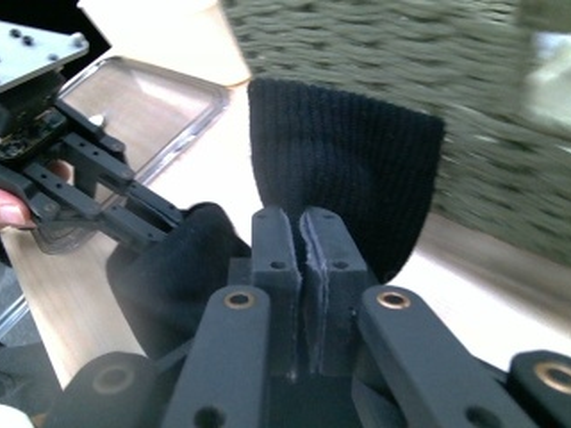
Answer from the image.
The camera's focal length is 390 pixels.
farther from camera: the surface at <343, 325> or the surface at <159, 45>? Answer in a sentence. The surface at <159, 45> is the more distant one.
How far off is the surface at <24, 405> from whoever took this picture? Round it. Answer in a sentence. Its depth is about 30 cm.
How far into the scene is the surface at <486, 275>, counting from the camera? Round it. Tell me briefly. Approximately 18 cm.
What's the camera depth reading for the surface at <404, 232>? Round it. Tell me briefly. 14 cm, roughly.
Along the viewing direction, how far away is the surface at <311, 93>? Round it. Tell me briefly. 12 cm from the camera.
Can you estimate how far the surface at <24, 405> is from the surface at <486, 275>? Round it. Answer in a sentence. It's about 35 cm.
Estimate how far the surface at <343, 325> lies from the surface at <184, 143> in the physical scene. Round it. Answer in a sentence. I'd say 27 cm.
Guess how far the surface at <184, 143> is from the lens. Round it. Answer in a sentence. It's 32 cm away.
